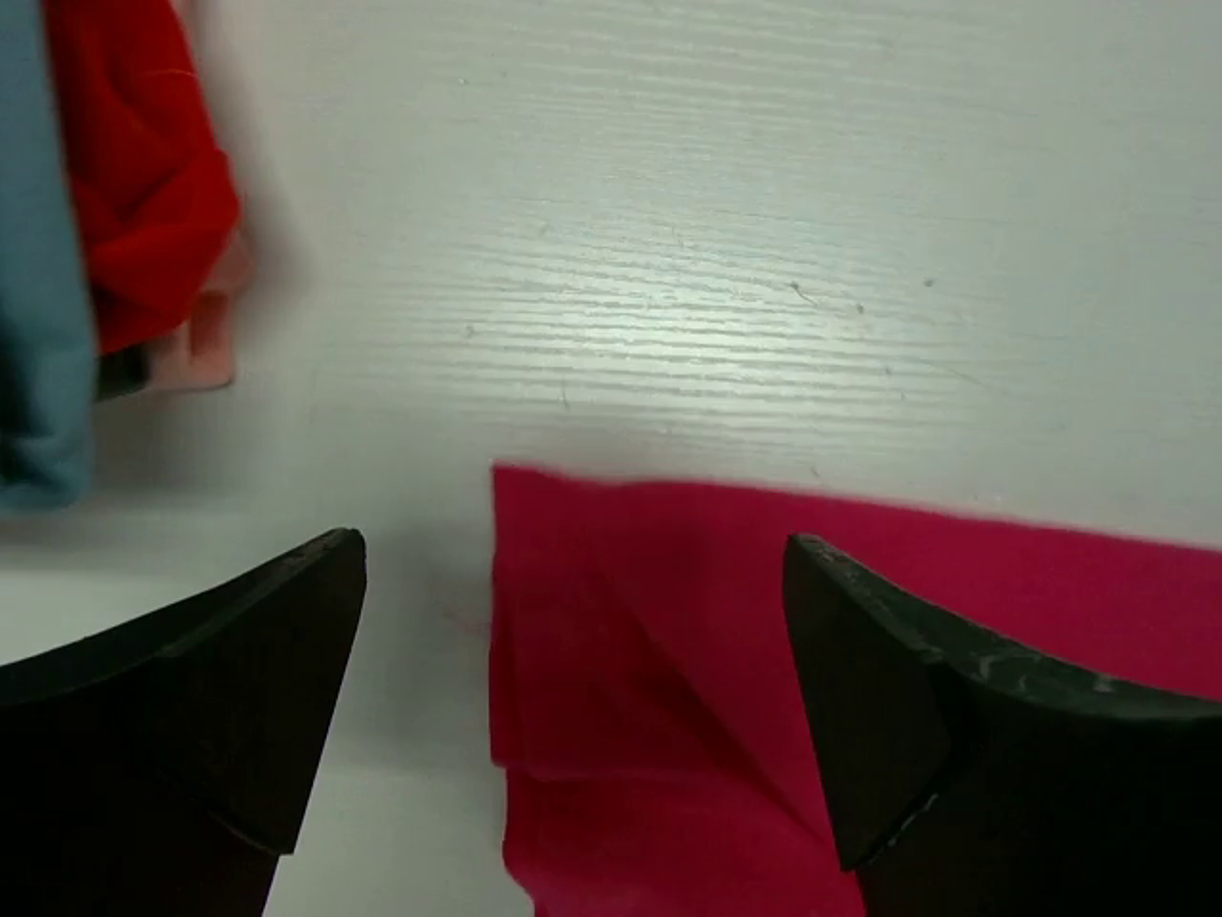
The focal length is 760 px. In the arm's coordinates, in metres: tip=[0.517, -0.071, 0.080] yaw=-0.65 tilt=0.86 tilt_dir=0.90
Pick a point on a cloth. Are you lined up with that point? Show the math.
Cloth: pixel (44, 297)
Where the gripper would land if lowered vertically: (570, 514)
Offset right in the picture ≈ -0.092 m
Offset up in the picture ≈ 0.045 m
Picture right, in the arm's axes = (cos(yaw), sin(yaw)) = (cos(-0.65), sin(-0.65)) = (0.796, -0.605)
Picture up, in the arm's axes = (-sin(yaw), cos(yaw)) = (0.605, 0.796)
Move = offset right × picture right + offset up × picture up = -0.092 × (0.796, -0.605) + 0.045 × (0.605, 0.796) = (-0.046, 0.091) m
Goal = tip + move = (0.517, -0.071) + (-0.046, 0.091) = (0.471, 0.020) m
Length of the move = √((-0.046)² + 0.091²) = 0.102 m
Lined up (within 0.02 m)? 0.102 ≥ 0.02, so no
